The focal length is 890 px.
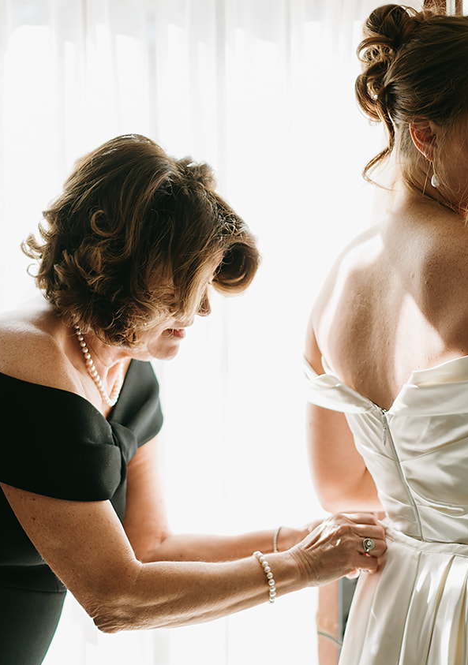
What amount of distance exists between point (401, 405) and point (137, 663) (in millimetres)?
891

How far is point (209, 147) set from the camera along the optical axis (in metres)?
1.77

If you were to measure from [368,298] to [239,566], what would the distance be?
442 millimetres

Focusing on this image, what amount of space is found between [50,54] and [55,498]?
992 millimetres

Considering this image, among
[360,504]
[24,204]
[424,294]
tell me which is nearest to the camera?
[424,294]

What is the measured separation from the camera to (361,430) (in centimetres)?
132

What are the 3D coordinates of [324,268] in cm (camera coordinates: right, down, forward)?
(17, -12, 171)

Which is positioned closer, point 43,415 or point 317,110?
point 43,415

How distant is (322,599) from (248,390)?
0.45 m

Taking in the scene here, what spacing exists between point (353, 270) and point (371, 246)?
0.15 ft

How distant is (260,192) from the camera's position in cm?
176

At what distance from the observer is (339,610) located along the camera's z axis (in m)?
1.75

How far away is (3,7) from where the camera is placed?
1.79 m

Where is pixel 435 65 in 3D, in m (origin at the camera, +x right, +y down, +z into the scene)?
(0.26, -0.35, 1.19)

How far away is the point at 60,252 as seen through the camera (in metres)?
1.29

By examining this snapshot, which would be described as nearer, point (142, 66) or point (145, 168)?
point (145, 168)

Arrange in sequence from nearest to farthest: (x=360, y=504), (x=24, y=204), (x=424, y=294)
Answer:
(x=424, y=294), (x=360, y=504), (x=24, y=204)

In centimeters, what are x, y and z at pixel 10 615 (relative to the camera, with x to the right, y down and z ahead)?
(-32, 41, 128)

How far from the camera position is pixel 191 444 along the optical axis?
1774mm

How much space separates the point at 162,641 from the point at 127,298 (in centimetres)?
83

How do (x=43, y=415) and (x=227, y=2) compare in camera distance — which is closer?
(x=43, y=415)

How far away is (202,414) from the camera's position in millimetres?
1769

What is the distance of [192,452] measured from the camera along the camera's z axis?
1772 mm
